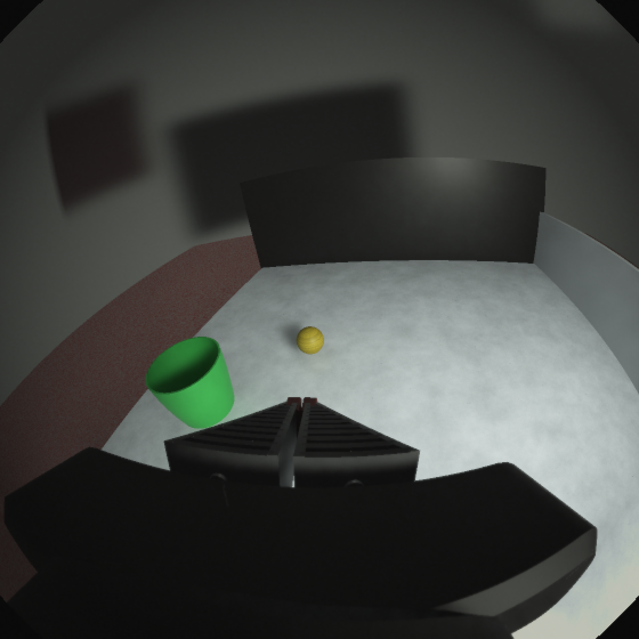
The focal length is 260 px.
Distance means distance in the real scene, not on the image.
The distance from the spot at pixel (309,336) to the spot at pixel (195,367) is 24.2 cm.
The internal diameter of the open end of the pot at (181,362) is 14.2 cm.
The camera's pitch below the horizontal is 32°.
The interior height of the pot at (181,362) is 10.4 cm.
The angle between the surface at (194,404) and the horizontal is 83°.
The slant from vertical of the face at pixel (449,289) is 90°.
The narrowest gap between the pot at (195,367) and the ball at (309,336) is 14.7 cm.
